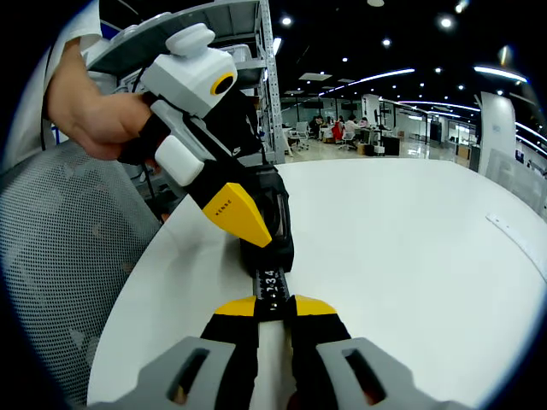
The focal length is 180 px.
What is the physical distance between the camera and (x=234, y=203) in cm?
11.8

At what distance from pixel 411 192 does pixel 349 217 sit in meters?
0.181

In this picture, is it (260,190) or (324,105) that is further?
(324,105)

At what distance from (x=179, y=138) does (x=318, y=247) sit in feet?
0.528

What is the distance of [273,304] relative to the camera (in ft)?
0.367

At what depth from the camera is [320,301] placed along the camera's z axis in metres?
0.091

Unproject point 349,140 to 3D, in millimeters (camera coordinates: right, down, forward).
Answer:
(2016, -1975, 4509)

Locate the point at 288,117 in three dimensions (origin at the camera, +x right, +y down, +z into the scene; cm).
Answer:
(38.5, -316.3, 552.9)

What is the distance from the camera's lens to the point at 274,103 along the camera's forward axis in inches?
32.32

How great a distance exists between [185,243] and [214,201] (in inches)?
5.07

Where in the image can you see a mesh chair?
[61,282]

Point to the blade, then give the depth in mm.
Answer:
(270, 284), 131 mm

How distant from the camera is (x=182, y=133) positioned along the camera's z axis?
103 millimetres

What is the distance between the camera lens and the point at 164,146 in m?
0.097

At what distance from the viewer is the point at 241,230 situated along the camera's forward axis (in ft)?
0.411

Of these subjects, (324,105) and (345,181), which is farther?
(324,105)

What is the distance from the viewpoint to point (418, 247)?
15.5 cm

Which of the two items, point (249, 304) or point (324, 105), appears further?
point (324, 105)

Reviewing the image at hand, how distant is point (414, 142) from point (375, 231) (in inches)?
249.33

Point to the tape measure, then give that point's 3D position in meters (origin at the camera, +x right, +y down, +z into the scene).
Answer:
(278, 225), at (0.001, 0.011, 0.139)
